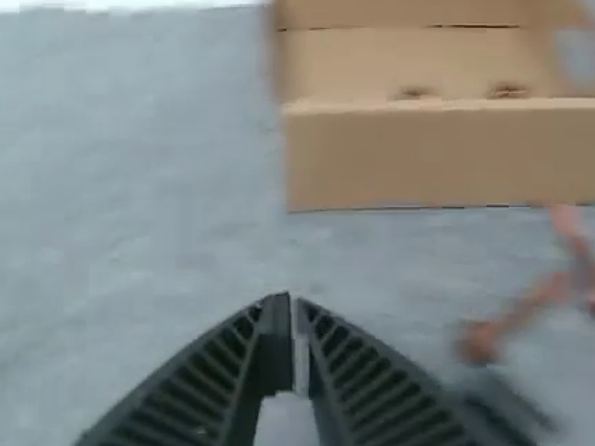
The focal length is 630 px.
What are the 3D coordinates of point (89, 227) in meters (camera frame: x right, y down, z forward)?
(-0.100, 0.002, 0.309)

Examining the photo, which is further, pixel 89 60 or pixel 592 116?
pixel 89 60

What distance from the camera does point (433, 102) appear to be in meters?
0.280

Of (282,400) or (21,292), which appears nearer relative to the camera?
(282,400)

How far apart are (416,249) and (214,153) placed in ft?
0.406

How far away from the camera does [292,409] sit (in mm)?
248

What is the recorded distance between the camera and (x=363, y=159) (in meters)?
0.300

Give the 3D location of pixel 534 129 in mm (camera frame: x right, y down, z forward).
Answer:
(111, -44, 289)

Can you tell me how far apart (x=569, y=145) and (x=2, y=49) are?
0.347 m

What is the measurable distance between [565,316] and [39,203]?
0.841 ft

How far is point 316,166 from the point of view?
30.3 centimetres

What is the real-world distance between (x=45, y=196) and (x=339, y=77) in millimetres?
187

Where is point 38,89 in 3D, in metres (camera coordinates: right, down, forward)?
(-0.154, -0.080, 0.382)

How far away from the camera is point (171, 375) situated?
0.105 metres

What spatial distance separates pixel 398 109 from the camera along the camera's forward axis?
0.278m

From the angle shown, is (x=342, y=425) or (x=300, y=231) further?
(x=300, y=231)

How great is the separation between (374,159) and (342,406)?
21.3 centimetres

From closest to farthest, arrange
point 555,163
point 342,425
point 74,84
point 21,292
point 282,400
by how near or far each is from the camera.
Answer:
point 342,425, point 282,400, point 21,292, point 555,163, point 74,84

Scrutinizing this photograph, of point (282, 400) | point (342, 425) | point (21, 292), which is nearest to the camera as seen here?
point (342, 425)

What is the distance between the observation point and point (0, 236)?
0.993 feet

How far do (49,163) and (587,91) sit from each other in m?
0.324

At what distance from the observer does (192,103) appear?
377mm

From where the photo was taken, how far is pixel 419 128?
0.287 m
